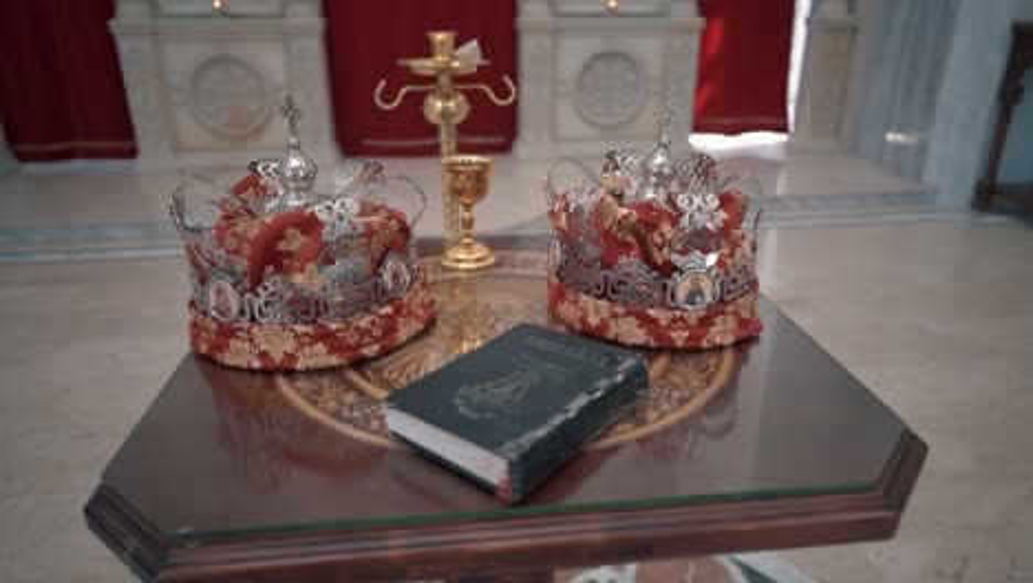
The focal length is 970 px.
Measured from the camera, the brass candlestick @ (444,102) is 113.4 cm away.
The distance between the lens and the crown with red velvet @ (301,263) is 86.5 cm.
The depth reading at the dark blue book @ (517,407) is 75.4 cm.
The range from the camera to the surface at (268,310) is 86.6 cm.
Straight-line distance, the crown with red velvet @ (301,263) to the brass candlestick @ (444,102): 35.0 cm.
